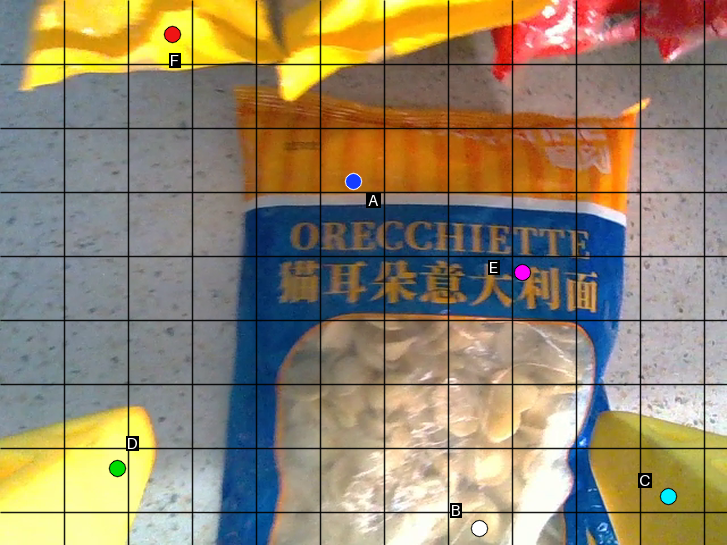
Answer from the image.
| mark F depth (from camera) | 14.3 cm |
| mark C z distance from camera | 7.0 cm |
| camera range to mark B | 16.8 cm |
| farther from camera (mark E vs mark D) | mark E |
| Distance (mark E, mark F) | 14.9 cm |
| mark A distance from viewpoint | 18.0 cm |
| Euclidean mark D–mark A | 12.9 cm |
